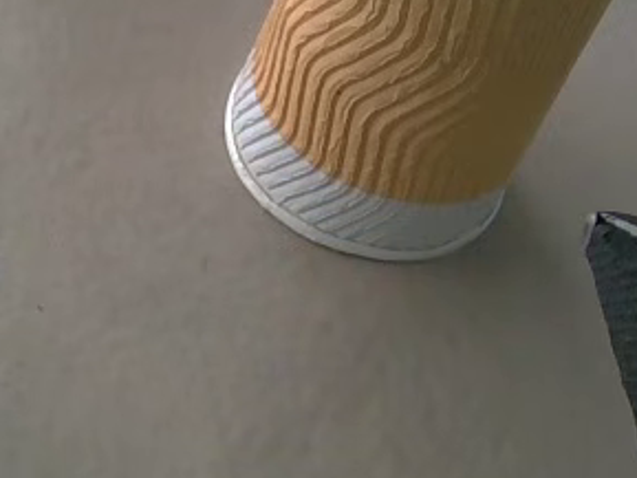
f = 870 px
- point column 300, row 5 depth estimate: 17.1 centimetres
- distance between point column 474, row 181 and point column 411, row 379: 4.5 centimetres
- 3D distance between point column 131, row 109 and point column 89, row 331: 5.6 centimetres
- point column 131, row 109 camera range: 19.0 centimetres
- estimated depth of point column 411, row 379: 17.0 centimetres
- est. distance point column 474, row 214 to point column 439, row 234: 1.0 centimetres
